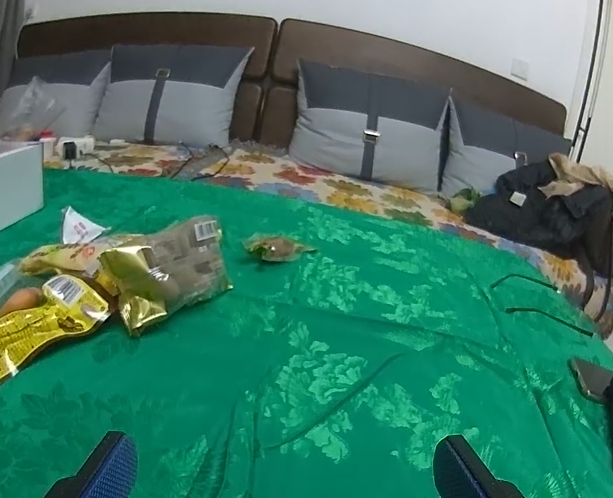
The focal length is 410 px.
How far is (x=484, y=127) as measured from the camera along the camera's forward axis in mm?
1412

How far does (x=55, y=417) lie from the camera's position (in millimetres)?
200

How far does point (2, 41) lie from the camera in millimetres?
1412

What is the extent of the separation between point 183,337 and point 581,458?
1.138ft

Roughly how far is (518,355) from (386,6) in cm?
156.0

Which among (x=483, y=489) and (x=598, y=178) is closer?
(x=483, y=489)

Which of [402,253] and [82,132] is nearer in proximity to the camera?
[402,253]

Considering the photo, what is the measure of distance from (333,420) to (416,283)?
0.278m

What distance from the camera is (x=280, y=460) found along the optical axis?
0.213 meters

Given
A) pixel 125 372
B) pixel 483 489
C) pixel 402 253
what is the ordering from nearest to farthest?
pixel 483 489 → pixel 125 372 → pixel 402 253

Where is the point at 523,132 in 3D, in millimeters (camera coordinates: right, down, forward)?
(848, -492, 1405)

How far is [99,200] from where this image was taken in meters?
0.568

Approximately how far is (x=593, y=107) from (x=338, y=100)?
140.5cm

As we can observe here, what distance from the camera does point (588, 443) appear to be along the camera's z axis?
26.3 centimetres

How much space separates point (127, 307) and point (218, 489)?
0.530 feet

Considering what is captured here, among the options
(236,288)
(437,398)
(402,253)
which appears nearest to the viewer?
(437,398)

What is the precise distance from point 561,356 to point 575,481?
0.206m

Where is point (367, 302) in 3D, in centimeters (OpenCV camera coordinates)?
(6.3, 5.5, 41.6)

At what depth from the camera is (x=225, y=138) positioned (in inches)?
56.60

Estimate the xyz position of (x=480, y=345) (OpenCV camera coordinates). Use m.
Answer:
(0.177, 0.091, 0.377)

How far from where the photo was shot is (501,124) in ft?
4.629

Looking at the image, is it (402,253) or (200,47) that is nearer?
(402,253)

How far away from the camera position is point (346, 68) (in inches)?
55.88
